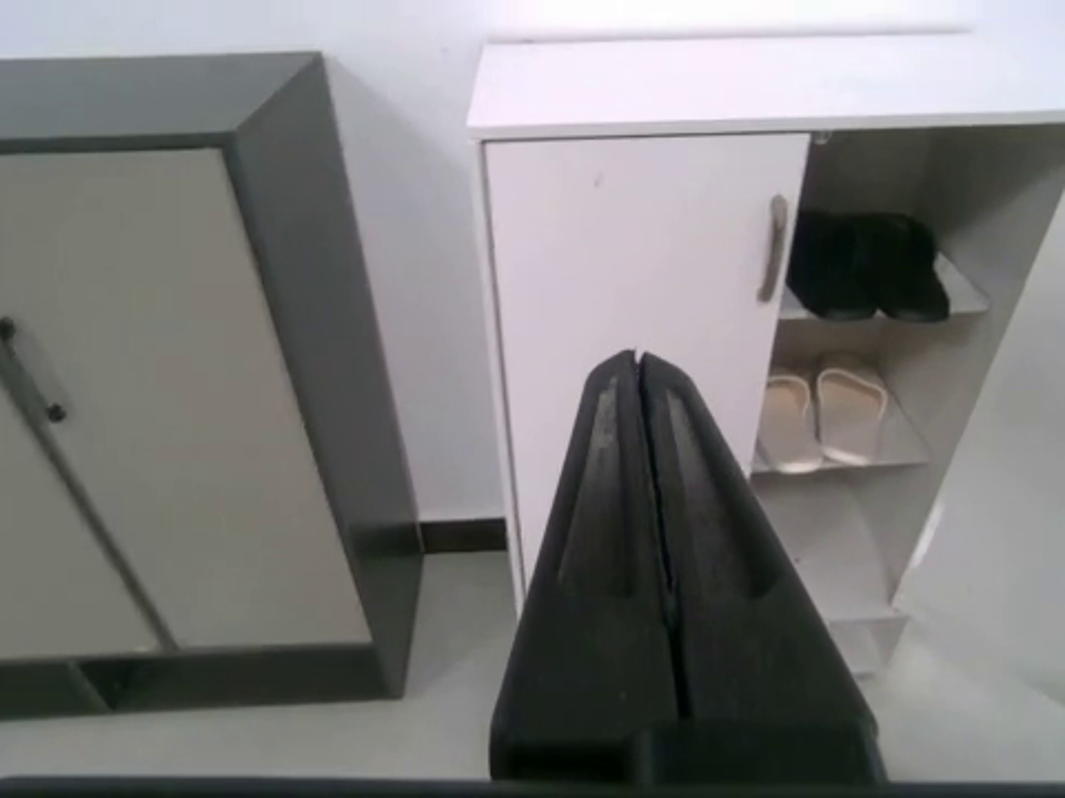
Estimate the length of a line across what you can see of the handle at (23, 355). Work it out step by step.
Actual size ≈ 10.4 cm
Opposite edges: (1, 317), (61, 420)
Size in pixels = sqrt((61 - 1)^2 + (420 - 317)^2) = 119 px
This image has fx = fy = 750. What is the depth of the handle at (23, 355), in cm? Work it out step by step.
Distance = focal length * actual size / size in pixels = 750 * 10.4 / 119 = 65.5 cm
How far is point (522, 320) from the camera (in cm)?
63.0
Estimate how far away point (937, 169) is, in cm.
81.4
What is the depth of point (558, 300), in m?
0.620
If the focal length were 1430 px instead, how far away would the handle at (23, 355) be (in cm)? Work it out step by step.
Distance = focal length * actual size / size in pixels = 1430 * 10.4 / 119 = 125.0 cm
